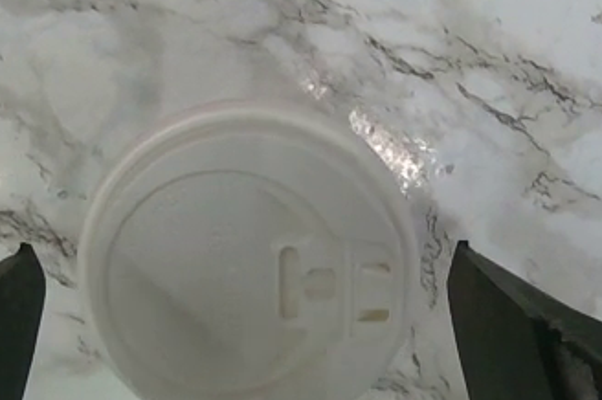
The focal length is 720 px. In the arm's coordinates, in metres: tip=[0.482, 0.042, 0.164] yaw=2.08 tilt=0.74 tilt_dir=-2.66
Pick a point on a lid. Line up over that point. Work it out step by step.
Lid: pixel (250, 270)
Going straight down, the gripper lands at: (245, 238)
Gap right in the picture ≈ 0.001 m
Gap up in the picture ≈ -0.009 m
Picture right, in the arm's axes = (cos(yaw), sin(yaw)) = (cos(2.08), sin(2.08)) = (-0.487, 0.873)
Picture up, in the arm's axes = (-sin(yaw), cos(yaw)) = (-0.873, -0.487)
Move = gap right × picture right + gap up × picture up = 0.001 × (-0.487, 0.873) + (-0.009) × (-0.873, -0.487) = (0.007, 0.005) m
Target = tip + move = (0.482, 0.042) + (0.007, 0.005) = (0.489, 0.047) m
Length of the move = √(0.007² + 0.005²) = 0.009 m
Already lined up (within 0.02 m)? 0.009 < 0.02, so yes
